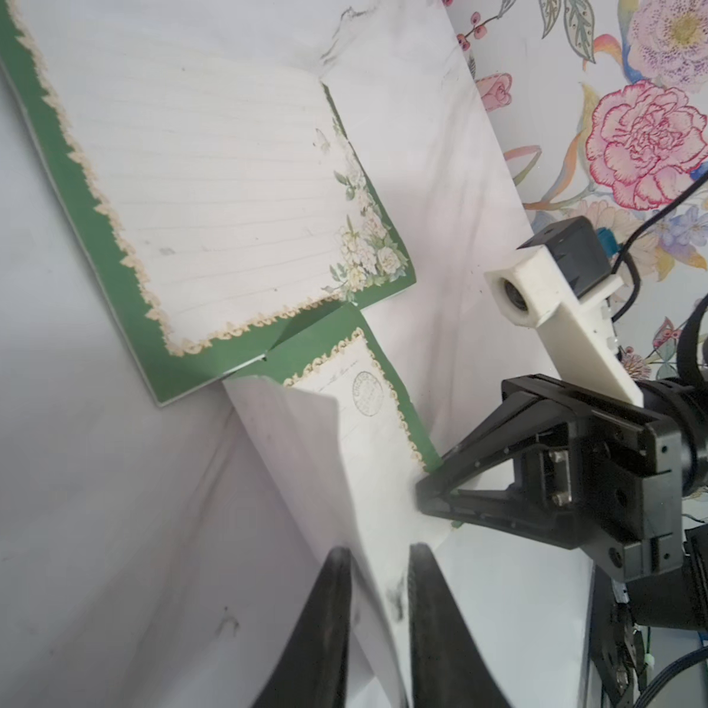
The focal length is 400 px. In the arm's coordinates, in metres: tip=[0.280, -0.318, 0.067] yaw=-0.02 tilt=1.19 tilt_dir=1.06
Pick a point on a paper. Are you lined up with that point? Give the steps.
Paper: at (229, 217)
Going straight down, the gripper lands at: (250, 570)
Gap right in the image: about -0.033 m
Gap up in the image: about 0.116 m
Image right, in the arm's axes = (cos(yaw), sin(yaw)) = (cos(-0.02), sin(-0.02)) = (1.000, -0.020)
Image up, in the arm's axes = (-sin(yaw), cos(yaw)) = (0.020, 1.000)
Move = gap right * image right + gap up * image up = -0.033 * (1.000, -0.020) + 0.116 * (0.020, 1.000) = (-0.031, 0.117) m
Target = tip + move = (0.280, -0.318) + (-0.031, 0.117) = (0.249, -0.201) m
Distance to move = sqrt((-0.031)^2 + 0.117^2) = 0.121 m
Lined up (within 0.02 m)? 0.121 >= 0.02, so no
